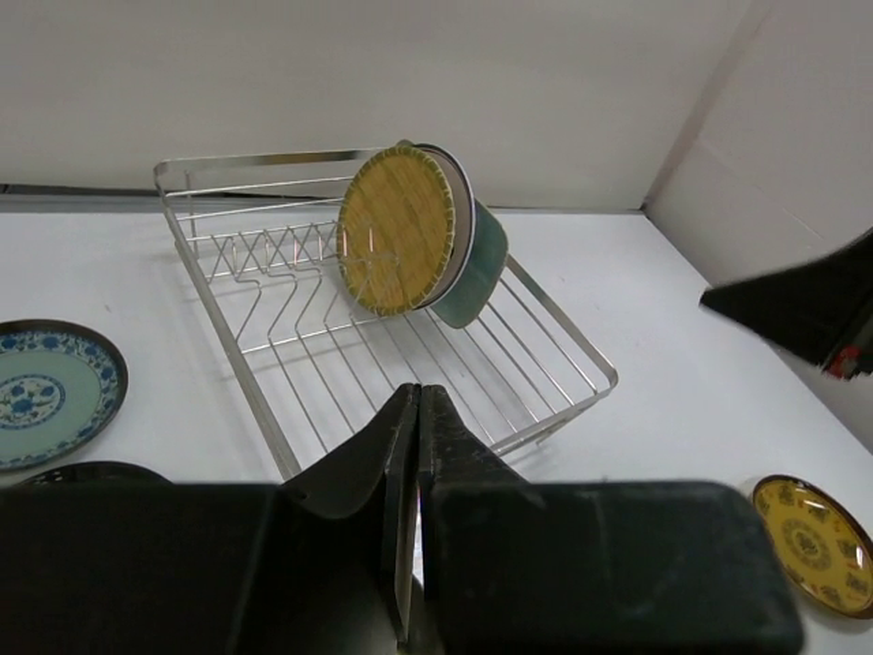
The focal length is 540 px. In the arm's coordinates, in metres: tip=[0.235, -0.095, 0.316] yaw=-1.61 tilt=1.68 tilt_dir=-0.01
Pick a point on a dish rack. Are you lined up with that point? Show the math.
Dish rack: pixel (317, 362)
Where the gripper would land, going straight down: below the image
Gap right in the image ≈ -0.036 m
Gap up in the image ≈ 0.273 m
Image right, in the arm's axes = (cos(yaw), sin(yaw)) = (cos(-1.61), sin(-1.61)) = (-0.039, -0.999)
Image up, in the arm's axes = (-sin(yaw), cos(yaw)) = (0.999, -0.039)
Move = gap right · image right + gap up · image up = -0.036 · (-0.039, -0.999) + 0.273 · (0.999, -0.039) = (0.274, 0.025) m
Target = tip + move = (0.235, -0.095) + (0.274, 0.025) = (0.509, -0.070) m
Distance to move = √(0.274² + 0.025²) = 0.275 m
Lined up (within 0.02 m)? 0.275 ≥ 0.02, so no
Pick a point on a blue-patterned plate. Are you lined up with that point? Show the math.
Blue-patterned plate: pixel (62, 371)
Where the gripper would land, going straight down: below the image
Gap right in the image ≈ -0.243 m
Gap up in the image ≈ 0.205 m
Image right, in the arm's axes = (cos(yaw), sin(yaw)) = (cos(-1.61), sin(-1.61)) = (-0.039, -0.999)
Image up, in the arm's axes = (-sin(yaw), cos(yaw)) = (0.999, -0.039)
Move = gap right · image right + gap up · image up = -0.243 · (-0.039, -0.999) + 0.205 · (0.999, -0.039) = (0.214, 0.235) m
Target = tip + move = (0.235, -0.095) + (0.214, 0.235) = (0.449, 0.140) m
Distance to move = √(0.214² + 0.235²) = 0.318 m
Lined up (within 0.02 m)? 0.318 ≥ 0.02, so no
